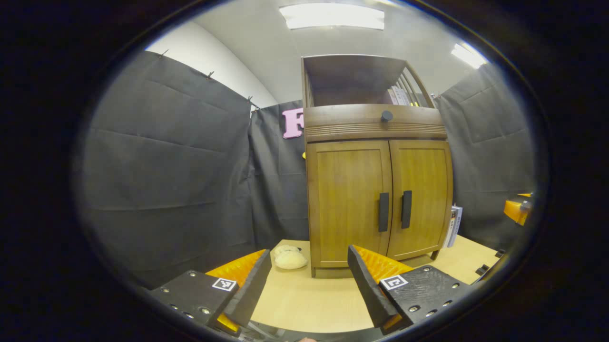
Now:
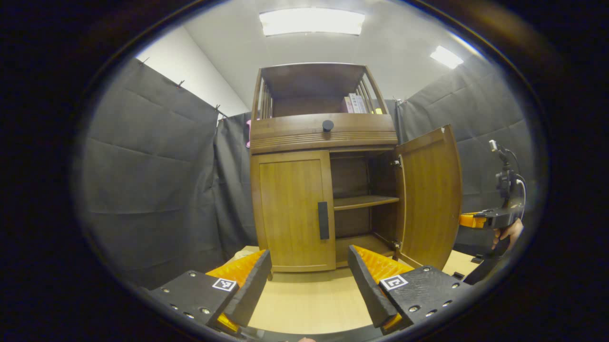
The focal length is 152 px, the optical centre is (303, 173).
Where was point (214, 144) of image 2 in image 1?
[249, 135]
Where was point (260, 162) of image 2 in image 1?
[317, 151]
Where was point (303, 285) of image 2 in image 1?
[347, 280]
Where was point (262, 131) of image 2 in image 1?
[318, 119]
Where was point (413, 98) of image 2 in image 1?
[447, 93]
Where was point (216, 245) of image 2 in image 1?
[250, 239]
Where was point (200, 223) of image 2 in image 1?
[234, 216]
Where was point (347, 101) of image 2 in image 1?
[390, 93]
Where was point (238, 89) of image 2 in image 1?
[266, 82]
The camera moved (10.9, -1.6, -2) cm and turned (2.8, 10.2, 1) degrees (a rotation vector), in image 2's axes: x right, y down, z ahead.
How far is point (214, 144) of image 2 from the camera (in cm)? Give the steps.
In image 1: (249, 135)
Lens distortion: too large to triangulate
Depth ≈ 133.2 cm
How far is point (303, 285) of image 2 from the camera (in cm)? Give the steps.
In image 1: (347, 280)
Lens distortion: too large to triangulate
Depth ≈ 47.7 cm
